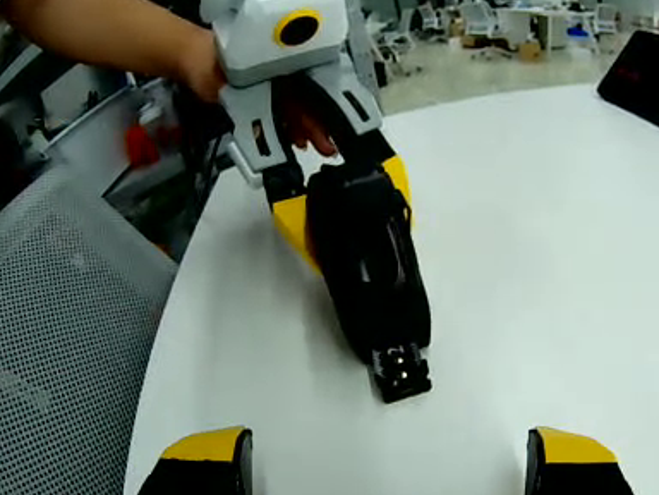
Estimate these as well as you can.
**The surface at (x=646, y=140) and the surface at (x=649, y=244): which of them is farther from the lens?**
The surface at (x=646, y=140) is the farther one.

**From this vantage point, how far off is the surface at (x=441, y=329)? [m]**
Roughly 0.18 meters from the viewpoint.

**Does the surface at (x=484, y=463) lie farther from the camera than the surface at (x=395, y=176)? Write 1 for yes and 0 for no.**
0

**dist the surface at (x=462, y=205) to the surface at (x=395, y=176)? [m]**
They're about 0.07 meters apart.

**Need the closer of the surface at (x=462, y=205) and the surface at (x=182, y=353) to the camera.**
Pretty sure it's the surface at (x=182, y=353).

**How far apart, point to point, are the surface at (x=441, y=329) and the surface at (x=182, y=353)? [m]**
Estimated: 0.16 meters.

